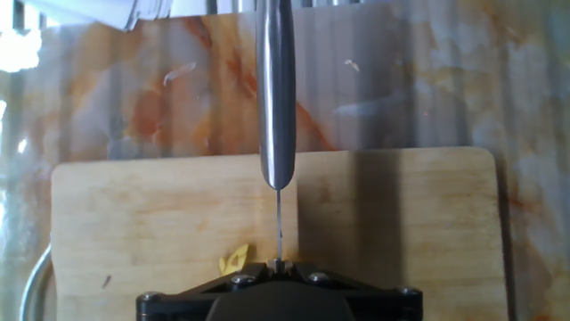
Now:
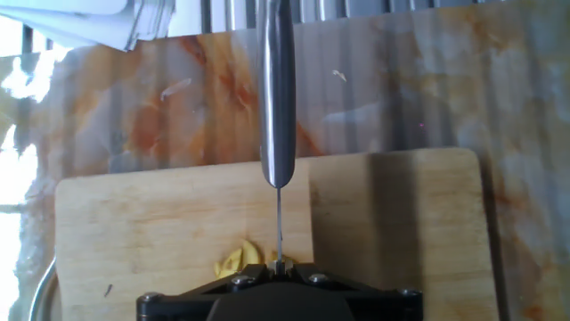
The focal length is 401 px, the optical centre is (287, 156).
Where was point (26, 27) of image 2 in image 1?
[17, 1]
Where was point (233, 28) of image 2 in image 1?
[240, 10]
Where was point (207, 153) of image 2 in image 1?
[212, 143]
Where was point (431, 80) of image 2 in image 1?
[447, 75]
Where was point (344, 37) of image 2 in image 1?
[360, 25]
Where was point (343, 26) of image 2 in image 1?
[356, 12]
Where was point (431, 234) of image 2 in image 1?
[442, 235]
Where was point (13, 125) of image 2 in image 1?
[5, 103]
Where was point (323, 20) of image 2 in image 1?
[335, 4]
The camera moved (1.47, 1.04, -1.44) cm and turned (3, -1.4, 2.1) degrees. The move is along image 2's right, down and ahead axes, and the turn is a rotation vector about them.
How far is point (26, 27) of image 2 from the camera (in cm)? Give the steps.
Same point in image 1: (17, 1)
Lens distortion: small
Without the rotation = (17, 1) rotated by (-3, 1.4, -2.1) degrees = (31, 36)
Disparity in y = 36 - 27 = 9 px, too small to triangulate
Depth ~ 36.0 cm
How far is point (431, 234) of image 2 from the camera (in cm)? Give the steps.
Same point in image 1: (442, 235)
Lens distortion: small
Without the rotation = (442, 235) rotated by (-3, 1.4, -2.1) degrees = (458, 252)
Disparity in x = 458 - 431 = 27 px
Pixels from centre = 458 - 287 = 171 px
Depth = (focal length * move right - pixels from centre * move ahead) / disparity = (401 * 1.47 - 171 * (-1.44)) / 27 = (589.47 - (-246.24)) / 27 = 835.71 / 27 = 31.0 cm
